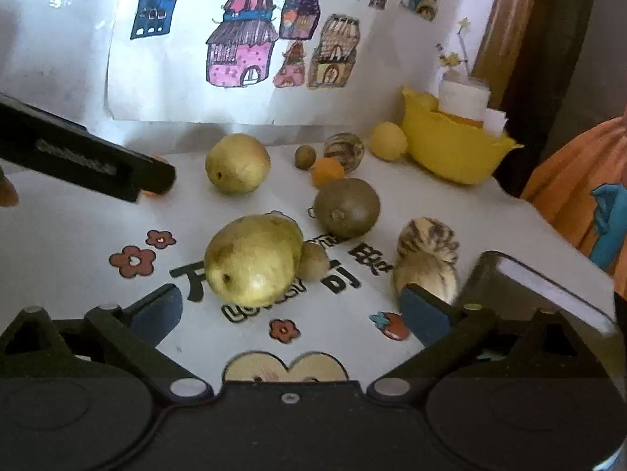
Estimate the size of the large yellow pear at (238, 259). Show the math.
Physical size ≈ 5.5 cm
Edge pixels: (203, 259), (300, 259)
Size in pixels = 300 - 203 = 97 px
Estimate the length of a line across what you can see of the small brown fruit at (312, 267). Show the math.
Physical size ≈ 2.6 cm
Edge pixels: (310, 281), (318, 244)
Size in pixels = √((318 - 310)² + (281 - 244)²) = 38 px
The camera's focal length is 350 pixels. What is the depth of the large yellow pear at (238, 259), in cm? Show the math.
Distance from the camera = focal length × physical size / size in pixels = 350 × 5.5 / 97 = 19.8 cm
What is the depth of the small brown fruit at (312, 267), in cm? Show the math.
Distance from the camera = focal length × physical size / size in pixels = 350 × 2.6 / 38 = 23.9 cm
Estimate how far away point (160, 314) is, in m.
0.10
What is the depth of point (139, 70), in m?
0.27
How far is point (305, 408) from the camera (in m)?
0.05
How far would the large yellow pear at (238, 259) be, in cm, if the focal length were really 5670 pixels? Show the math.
Distance from the camera = focal length × physical size / size in pixels = 5670 × 5.5 / 97 = 321.5 cm
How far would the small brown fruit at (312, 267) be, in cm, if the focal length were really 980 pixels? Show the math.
Distance from the camera = focal length × physical size / size in pixels = 980 × 2.6 / 38 = 67.1 cm
